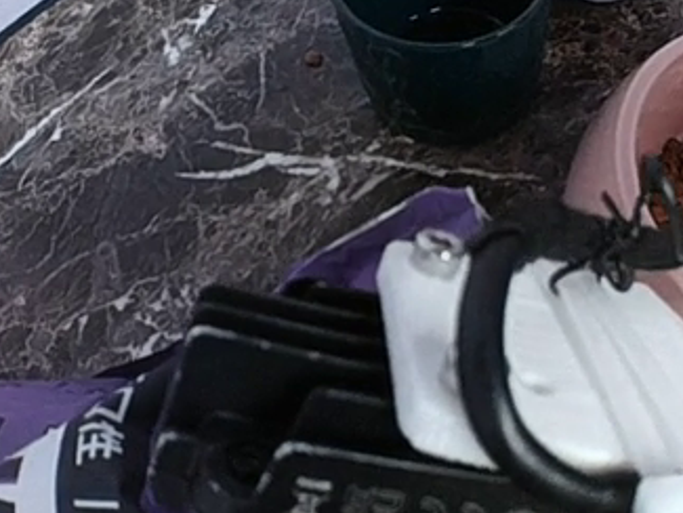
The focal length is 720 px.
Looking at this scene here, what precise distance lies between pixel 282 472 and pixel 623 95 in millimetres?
243

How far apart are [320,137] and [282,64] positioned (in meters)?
0.050

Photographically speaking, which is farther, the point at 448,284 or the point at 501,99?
the point at 501,99

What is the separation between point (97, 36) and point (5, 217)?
0.118 meters

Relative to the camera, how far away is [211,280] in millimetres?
325

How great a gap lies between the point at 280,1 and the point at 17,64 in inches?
6.64

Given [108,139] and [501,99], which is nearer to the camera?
[501,99]

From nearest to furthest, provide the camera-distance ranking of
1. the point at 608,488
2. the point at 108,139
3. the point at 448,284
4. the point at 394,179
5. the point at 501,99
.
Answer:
1. the point at 608,488
2. the point at 448,284
3. the point at 501,99
4. the point at 394,179
5. the point at 108,139

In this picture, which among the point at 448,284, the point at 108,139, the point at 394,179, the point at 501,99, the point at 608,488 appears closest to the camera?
the point at 608,488

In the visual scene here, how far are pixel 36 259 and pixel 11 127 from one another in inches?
3.55

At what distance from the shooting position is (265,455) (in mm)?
72

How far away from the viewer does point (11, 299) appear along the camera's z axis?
34.3cm

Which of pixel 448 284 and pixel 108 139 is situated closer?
pixel 448 284

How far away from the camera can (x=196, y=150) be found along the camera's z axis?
351 millimetres

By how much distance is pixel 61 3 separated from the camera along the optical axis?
1.345 feet

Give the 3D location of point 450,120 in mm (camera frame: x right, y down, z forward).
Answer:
(46, -57, 298)

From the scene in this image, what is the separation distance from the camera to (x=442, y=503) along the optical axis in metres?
0.069

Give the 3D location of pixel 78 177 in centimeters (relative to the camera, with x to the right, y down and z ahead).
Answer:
(-13.8, -4.0, 36.0)

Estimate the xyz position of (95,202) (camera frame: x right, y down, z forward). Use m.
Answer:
(-0.125, -0.026, 0.353)

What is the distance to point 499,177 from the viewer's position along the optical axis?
0.316m

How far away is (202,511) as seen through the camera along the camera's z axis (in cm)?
7.1

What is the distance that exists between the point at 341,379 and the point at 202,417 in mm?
15

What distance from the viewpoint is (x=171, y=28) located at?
38.3 cm
